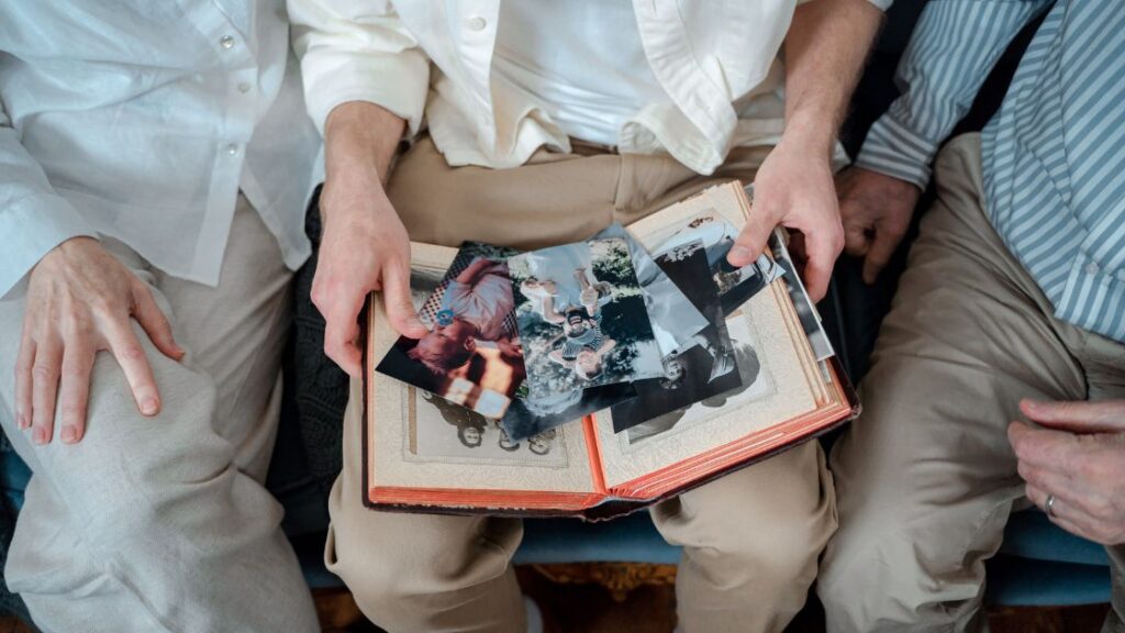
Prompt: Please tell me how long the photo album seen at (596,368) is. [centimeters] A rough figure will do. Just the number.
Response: 40

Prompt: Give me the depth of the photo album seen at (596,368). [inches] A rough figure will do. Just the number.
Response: 38

